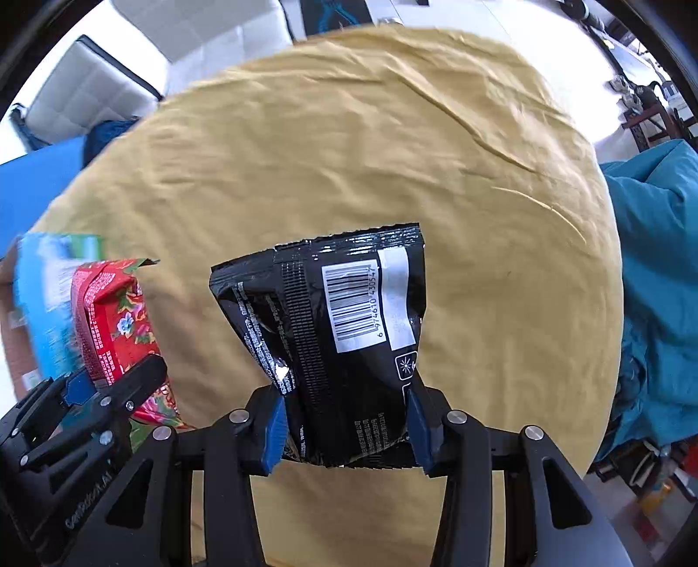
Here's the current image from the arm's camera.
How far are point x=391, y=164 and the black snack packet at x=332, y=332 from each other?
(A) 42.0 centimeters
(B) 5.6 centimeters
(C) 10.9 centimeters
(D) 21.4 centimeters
(C) 10.9 centimeters
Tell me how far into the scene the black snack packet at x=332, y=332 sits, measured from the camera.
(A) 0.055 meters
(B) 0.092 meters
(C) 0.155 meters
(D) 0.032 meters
(B) 0.092 meters
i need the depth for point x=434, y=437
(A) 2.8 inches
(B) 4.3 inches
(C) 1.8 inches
(A) 2.8 inches
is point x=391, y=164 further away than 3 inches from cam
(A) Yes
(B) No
(A) Yes
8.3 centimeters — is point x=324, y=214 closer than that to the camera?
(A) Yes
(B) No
(B) No
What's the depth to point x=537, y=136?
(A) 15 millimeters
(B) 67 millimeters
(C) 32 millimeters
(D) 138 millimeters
(D) 138 millimeters
